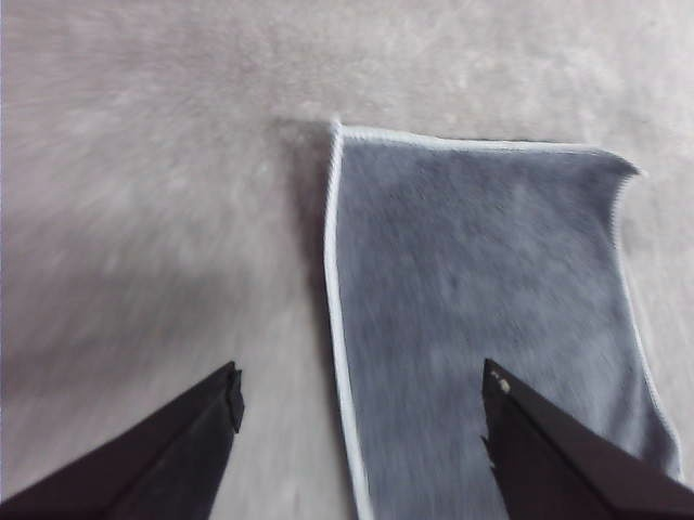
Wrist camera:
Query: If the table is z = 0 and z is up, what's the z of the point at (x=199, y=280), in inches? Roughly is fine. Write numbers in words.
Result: zero inches
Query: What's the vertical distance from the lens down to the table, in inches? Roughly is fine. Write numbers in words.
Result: six inches
